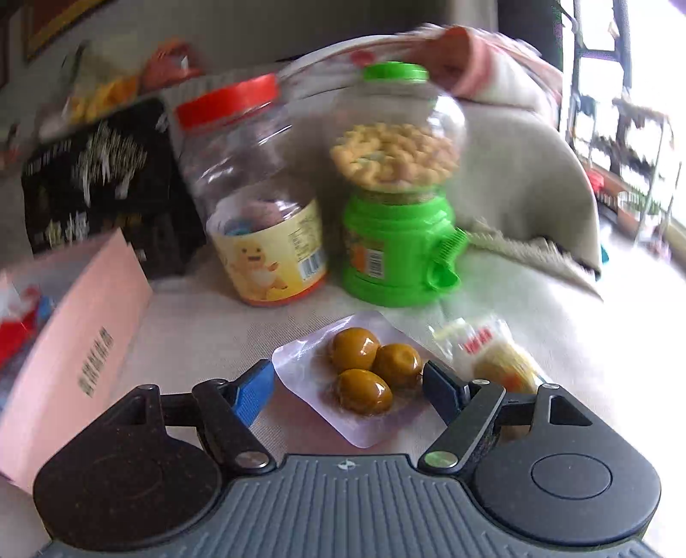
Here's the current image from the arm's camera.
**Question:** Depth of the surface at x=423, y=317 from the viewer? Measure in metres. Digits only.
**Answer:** 0.194

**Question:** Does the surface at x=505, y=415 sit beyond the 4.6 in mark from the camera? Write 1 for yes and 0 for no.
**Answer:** 0

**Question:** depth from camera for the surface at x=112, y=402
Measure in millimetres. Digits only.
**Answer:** 158

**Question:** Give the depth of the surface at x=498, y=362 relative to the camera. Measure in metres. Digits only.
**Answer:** 0.141

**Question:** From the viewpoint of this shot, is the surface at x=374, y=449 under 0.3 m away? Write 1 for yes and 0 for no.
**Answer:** 1

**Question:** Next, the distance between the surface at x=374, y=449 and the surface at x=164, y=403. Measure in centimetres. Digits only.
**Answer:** 9.5

